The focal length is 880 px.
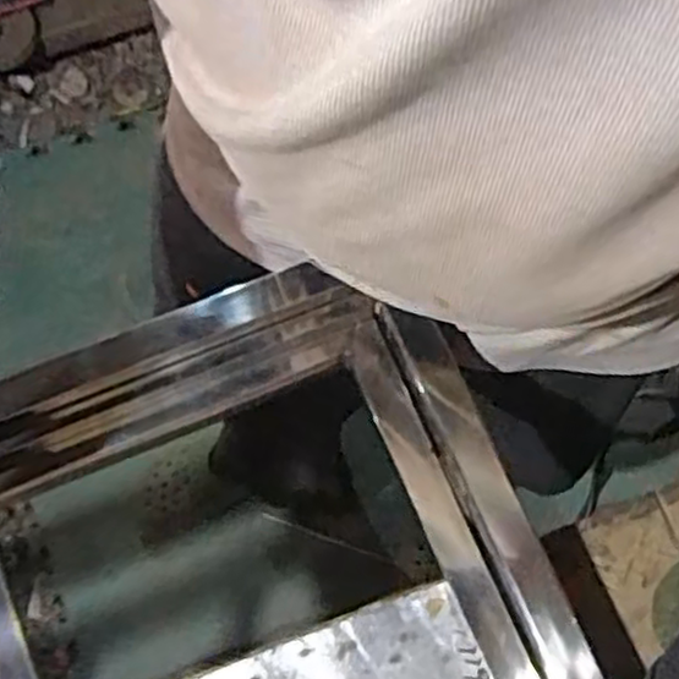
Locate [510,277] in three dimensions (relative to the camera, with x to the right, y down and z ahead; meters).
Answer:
(0.069, -0.023, 0.355)

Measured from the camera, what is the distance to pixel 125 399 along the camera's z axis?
53.3cm

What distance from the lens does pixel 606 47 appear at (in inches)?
9.10

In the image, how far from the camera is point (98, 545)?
1.322 meters

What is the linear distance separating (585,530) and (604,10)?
0.365 m

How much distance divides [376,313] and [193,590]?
0.854 meters

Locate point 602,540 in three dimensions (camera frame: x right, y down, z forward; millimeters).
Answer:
(160, 122, 509)

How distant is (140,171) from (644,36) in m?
1.516

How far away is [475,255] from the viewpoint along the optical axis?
1.138 ft

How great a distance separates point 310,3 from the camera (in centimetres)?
29.0

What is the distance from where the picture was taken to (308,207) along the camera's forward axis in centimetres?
37.1

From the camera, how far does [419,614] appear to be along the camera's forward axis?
0.499 m

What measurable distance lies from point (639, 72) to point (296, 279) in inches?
13.20

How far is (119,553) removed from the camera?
4.376ft

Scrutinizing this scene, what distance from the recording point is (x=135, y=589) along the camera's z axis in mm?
1296

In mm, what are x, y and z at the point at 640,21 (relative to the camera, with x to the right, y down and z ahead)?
(72, -73, 220)

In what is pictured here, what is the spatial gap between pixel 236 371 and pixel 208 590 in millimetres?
815
